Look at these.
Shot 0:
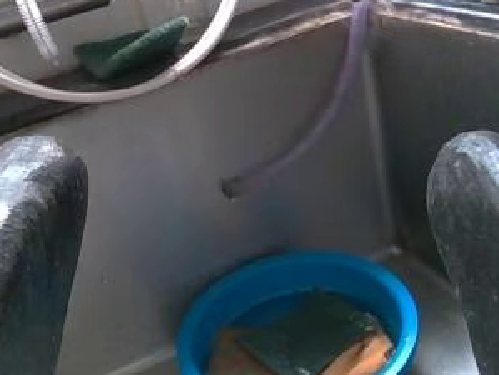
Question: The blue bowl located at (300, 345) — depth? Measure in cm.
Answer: About 46.9 cm

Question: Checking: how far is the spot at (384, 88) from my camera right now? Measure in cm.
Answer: About 49.3 cm

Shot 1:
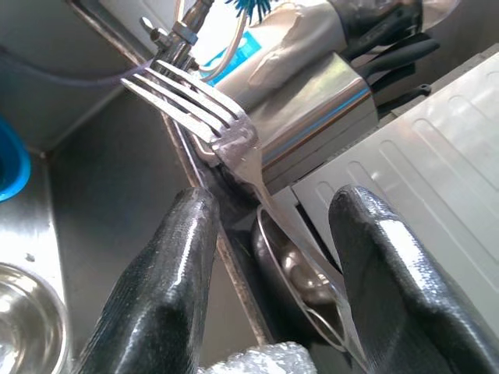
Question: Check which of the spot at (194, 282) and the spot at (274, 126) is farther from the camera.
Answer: The spot at (274, 126)

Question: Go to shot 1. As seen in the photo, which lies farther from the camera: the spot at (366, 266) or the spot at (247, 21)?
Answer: The spot at (247, 21)

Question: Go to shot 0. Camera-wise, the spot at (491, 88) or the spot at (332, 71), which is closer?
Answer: The spot at (491, 88)

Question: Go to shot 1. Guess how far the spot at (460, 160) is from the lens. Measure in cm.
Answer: About 59.5 cm

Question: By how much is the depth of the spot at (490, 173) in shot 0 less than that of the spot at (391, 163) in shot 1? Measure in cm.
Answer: 55.6 cm

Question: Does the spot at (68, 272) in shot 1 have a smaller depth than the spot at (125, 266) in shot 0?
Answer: Yes

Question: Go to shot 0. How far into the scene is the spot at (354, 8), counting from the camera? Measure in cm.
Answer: About 48.3 cm

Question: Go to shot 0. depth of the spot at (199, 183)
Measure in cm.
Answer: About 48.7 cm

